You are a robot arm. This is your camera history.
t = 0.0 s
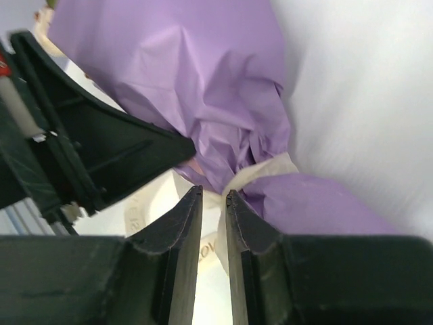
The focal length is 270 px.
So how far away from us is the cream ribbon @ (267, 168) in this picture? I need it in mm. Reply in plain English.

The camera sees the cream ribbon @ (267, 168) at a depth of 176 mm.

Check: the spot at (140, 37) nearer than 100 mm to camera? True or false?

false

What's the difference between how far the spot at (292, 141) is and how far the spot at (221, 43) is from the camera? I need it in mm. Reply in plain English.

The depth of the spot at (292, 141) exceeds that of the spot at (221, 43) by 55 mm.

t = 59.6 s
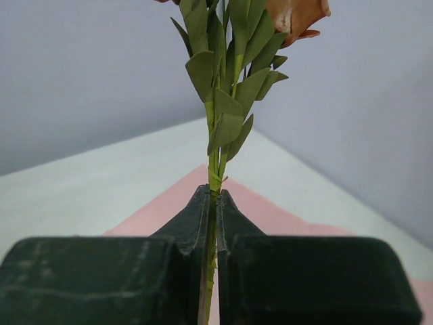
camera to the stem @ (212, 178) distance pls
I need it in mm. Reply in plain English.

Along the camera's viewing axis, the stem @ (212, 178) is 140 mm out.

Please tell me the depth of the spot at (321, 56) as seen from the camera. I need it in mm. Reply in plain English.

The camera is separated from the spot at (321, 56) by 550 mm.

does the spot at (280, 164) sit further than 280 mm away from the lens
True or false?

true

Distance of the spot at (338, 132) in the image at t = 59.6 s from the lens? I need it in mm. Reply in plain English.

Seen from the camera, the spot at (338, 132) in the image at t = 59.6 s lies at a depth of 572 mm.

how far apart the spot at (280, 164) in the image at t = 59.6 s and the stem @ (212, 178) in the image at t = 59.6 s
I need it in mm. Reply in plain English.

Straight-line distance, the spot at (280, 164) in the image at t = 59.6 s to the stem @ (212, 178) in the image at t = 59.6 s: 542 mm.

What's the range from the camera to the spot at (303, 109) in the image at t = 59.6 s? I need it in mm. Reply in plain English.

The spot at (303, 109) in the image at t = 59.6 s lies at roughly 629 mm from the camera.

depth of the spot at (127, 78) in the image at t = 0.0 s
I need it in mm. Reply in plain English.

The camera is separated from the spot at (127, 78) in the image at t = 0.0 s by 167 mm.

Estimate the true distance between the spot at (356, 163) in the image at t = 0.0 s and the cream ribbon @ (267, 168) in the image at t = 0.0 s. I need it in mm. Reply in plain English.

The segment joining the spot at (356, 163) in the image at t = 0.0 s and the cream ribbon @ (267, 168) in the image at t = 0.0 s has a length of 64 mm.

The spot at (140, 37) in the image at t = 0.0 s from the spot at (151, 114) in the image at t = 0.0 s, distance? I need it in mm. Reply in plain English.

The direct distance between the spot at (140, 37) in the image at t = 0.0 s and the spot at (151, 114) in the image at t = 0.0 s works out to 47 mm.

